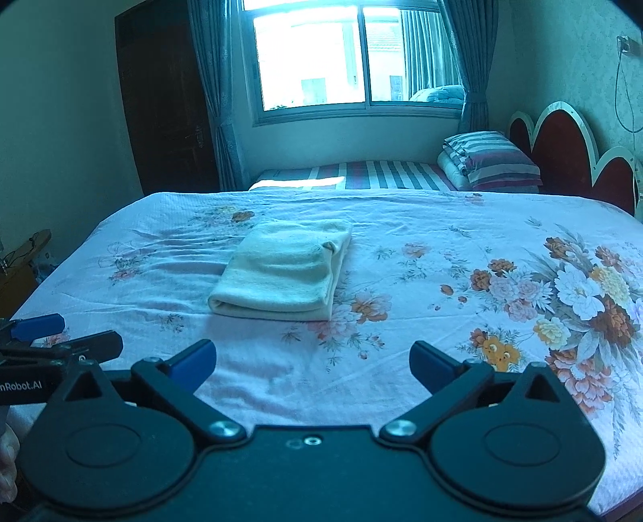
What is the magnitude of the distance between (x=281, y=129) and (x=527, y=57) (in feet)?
6.733

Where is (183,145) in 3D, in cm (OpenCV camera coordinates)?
(-112.9, -109.8, 224.8)

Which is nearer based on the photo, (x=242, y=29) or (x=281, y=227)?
(x=281, y=227)

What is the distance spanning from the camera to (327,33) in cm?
176.2

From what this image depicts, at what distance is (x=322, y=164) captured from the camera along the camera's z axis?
89.88 inches

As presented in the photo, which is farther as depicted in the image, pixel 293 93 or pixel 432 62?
pixel 432 62

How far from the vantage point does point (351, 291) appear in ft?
1.533

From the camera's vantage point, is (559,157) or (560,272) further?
(559,157)

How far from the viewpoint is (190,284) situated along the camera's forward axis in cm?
52.3

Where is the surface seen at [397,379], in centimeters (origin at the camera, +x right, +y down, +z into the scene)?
(9.5, 12.2, 32.1)

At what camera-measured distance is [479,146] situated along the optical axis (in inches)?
59.51

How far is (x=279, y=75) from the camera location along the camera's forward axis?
2.008m

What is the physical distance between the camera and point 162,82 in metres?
1.914

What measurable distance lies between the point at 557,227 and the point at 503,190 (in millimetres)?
1040

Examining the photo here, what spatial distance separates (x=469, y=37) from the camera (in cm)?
146.1

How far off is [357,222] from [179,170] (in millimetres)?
2288

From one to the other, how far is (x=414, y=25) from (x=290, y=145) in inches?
90.96

